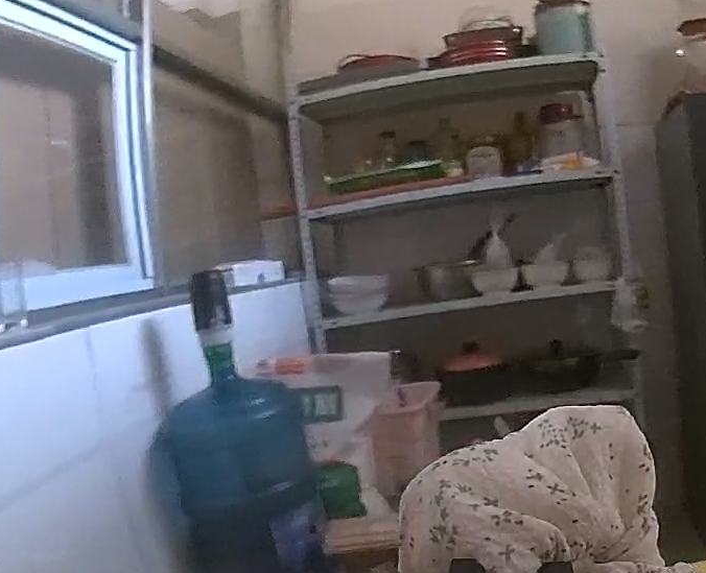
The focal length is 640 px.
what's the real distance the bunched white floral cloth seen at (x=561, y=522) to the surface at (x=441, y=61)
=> 2.09 m
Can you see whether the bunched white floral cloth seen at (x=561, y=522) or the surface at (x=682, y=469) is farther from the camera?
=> the surface at (x=682, y=469)
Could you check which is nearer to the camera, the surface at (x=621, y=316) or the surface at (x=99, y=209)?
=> the surface at (x=99, y=209)
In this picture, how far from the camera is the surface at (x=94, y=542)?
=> 0.87 m
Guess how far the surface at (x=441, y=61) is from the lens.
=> 2.04 m
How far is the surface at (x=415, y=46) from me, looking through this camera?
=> 2.33 m
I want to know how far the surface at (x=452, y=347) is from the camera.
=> 2.23 m
